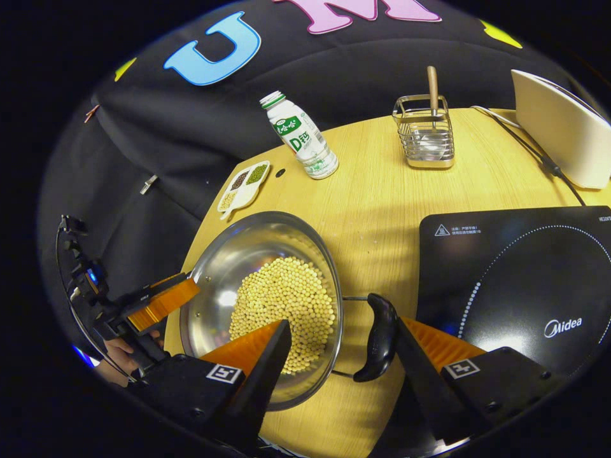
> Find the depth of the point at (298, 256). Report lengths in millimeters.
258
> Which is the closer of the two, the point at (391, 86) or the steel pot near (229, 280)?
steel pot near (229, 280)
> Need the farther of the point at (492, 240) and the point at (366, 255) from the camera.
point at (366, 255)
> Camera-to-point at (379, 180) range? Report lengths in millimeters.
298
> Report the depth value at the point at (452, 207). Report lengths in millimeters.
206
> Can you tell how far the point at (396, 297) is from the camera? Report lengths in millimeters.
190
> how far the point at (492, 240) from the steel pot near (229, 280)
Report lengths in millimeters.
343
